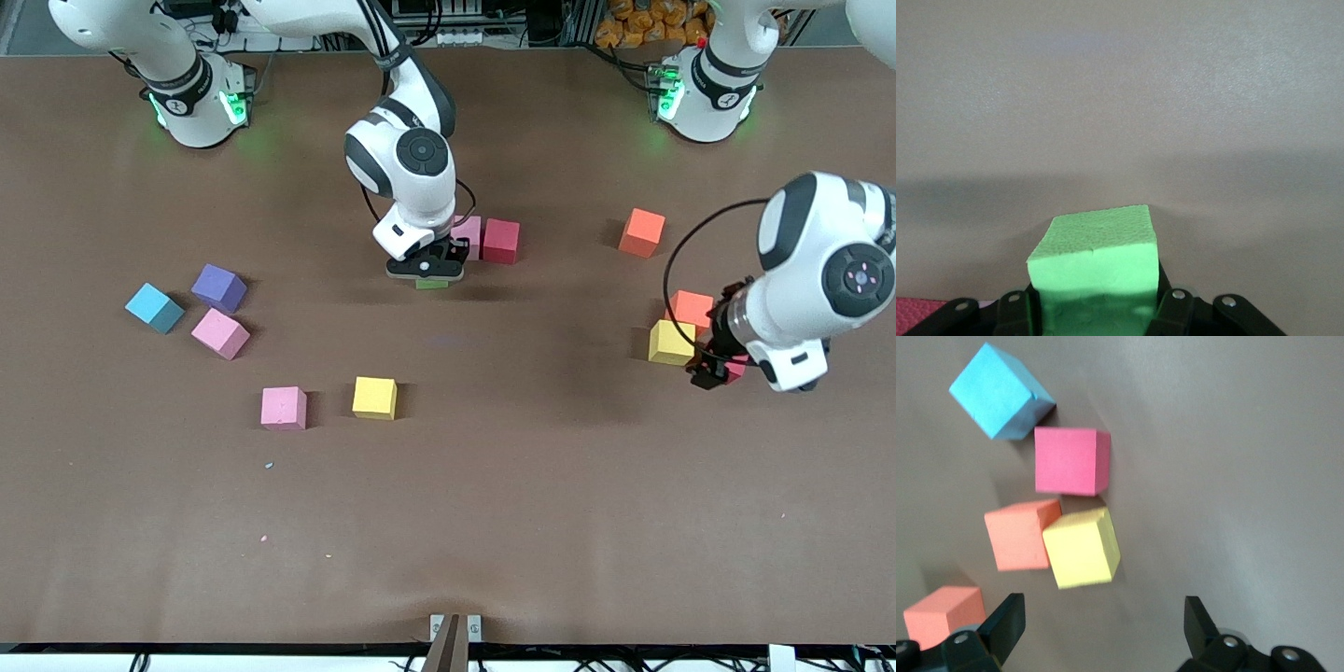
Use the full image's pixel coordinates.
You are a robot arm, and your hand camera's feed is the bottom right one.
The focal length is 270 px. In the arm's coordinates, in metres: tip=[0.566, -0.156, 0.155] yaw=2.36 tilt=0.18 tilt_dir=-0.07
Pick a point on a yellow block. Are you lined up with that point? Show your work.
Yellow block: at (1082, 549)
Going straight down, the gripper lands at: (1132, 531)
Error right in the picture ~ -0.044 m
Error up in the picture ~ -0.001 m
Picture right, in the arm's axes = (cos(yaw), sin(yaw)) = (cos(2.36), sin(2.36)) = (-0.710, 0.704)
Picture up, in the arm's axes = (-sin(yaw), cos(yaw)) = (-0.704, -0.710)
Move = error right * picture right + error up * picture up = -0.044 * (-0.710, 0.704) + (-0.001) * (-0.704, -0.710) = (0.032, -0.030) m
Goal = tip + move = (0.566, -0.156) + (0.032, -0.030) = (0.598, -0.186) m
Length of the move = sqrt(0.032**2 + (-0.030)**2) = 0.044 m
Lined up (within 0.02 m)? 0.044 >= 0.02, so no
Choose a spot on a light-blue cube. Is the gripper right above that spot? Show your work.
Light-blue cube: at (1000, 391)
Going straight down, the gripper lands at: (1132, 531)
Error right in the picture ~ -0.116 m
Error up in the picture ~ 0.151 m
Picture right, in the arm's axes = (cos(yaw), sin(yaw)) = (cos(2.36), sin(2.36)) = (-0.710, 0.704)
Picture up, in the arm's axes = (-sin(yaw), cos(yaw)) = (-0.704, -0.710)
Move = error right * picture right + error up * picture up = -0.116 * (-0.710, 0.704) + 0.151 * (-0.704, -0.710) = (-0.024, -0.189) m
Goal = tip + move = (0.566, -0.156) + (-0.024, -0.189) = (0.542, -0.345) m
Length of the move = sqrt((-0.024)**2 + (-0.189)**2) = 0.191 m
Lined up (within 0.02 m)? 0.191 >= 0.02, so no
